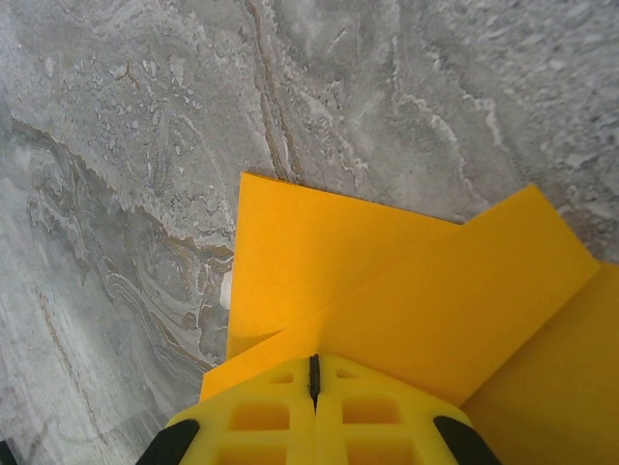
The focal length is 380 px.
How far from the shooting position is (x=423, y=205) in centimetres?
7.4

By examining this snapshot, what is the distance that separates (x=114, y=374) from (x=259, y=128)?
156mm

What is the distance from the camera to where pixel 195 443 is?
0.06m

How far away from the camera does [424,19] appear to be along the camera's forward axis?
7.0cm

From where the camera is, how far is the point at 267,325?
0.11 m

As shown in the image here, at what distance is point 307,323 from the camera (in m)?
0.10

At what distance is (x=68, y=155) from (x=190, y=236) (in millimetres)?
116

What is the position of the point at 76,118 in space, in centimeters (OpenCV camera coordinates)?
(-11.4, -5.6, 18.2)

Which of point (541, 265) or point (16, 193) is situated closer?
point (541, 265)

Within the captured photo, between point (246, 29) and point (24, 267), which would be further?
point (24, 267)

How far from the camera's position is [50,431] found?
0.28m

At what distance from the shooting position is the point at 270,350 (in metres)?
0.10

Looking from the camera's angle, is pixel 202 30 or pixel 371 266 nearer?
pixel 371 266

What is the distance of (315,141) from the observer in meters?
0.09

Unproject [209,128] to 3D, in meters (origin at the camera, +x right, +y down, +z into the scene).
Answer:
(-0.031, -0.032, 0.115)

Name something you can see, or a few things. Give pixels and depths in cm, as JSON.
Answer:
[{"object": "paper", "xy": [387, 281], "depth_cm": 8.0}]

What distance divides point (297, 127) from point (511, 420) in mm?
76

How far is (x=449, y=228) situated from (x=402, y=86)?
0.096 feet
